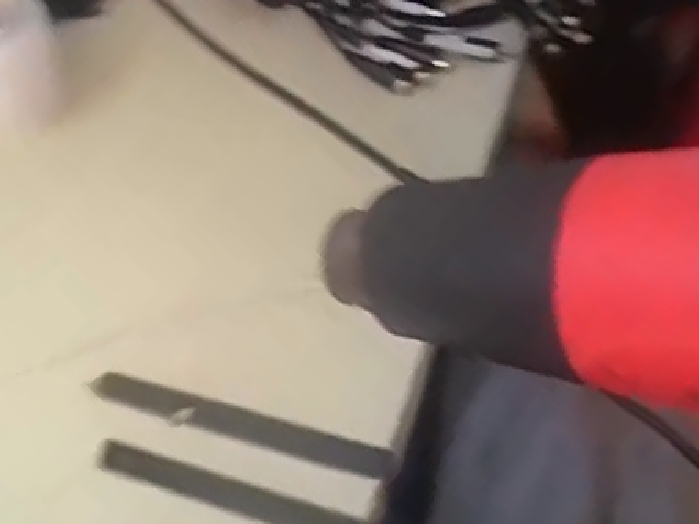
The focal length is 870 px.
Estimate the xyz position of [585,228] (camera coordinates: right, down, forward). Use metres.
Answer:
(0.061, -0.009, 0.229)

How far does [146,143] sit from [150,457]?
0.953 feet

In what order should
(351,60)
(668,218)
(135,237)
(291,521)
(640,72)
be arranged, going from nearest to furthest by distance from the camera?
1. (668,218)
2. (291,521)
3. (351,60)
4. (135,237)
5. (640,72)

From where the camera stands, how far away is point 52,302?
1.986 ft

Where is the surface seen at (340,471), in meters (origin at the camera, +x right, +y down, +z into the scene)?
(-0.004, 0.091, 0.378)

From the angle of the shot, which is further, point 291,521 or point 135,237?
point 135,237

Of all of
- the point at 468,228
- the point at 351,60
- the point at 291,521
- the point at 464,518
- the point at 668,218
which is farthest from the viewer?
the point at 464,518

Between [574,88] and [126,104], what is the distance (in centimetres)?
110.3

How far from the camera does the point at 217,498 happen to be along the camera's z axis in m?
0.377

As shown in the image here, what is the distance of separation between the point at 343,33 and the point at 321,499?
0.982 feet

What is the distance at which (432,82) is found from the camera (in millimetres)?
523

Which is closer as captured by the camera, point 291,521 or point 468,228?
point 468,228

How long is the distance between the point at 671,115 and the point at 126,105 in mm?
1190

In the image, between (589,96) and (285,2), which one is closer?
(285,2)

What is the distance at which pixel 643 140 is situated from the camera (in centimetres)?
161.3

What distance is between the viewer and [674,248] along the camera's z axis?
8.64 inches

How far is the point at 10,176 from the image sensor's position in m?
0.579

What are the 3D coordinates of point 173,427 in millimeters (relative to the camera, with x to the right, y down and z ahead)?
(-79, 74, 389)

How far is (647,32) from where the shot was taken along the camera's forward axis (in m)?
1.401

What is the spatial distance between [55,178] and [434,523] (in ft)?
2.263

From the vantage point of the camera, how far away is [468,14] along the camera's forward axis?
1.812 feet

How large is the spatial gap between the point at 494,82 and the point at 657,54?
103.1 centimetres

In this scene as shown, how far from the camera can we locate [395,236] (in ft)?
0.926
